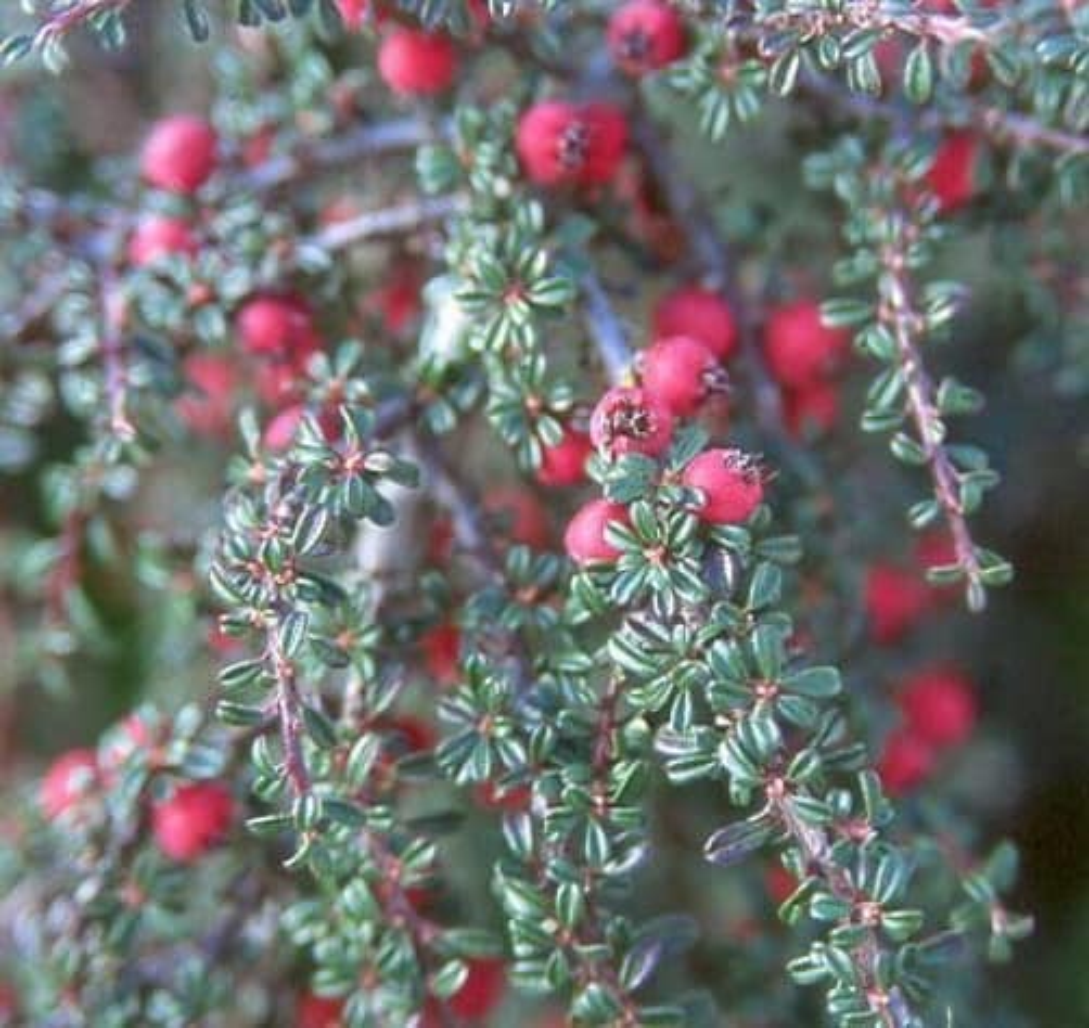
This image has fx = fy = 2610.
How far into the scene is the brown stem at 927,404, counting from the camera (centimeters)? 25.2
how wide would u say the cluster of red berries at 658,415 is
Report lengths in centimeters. 1.6
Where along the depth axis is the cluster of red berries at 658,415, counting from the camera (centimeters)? 24.7
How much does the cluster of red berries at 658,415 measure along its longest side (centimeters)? 2.7
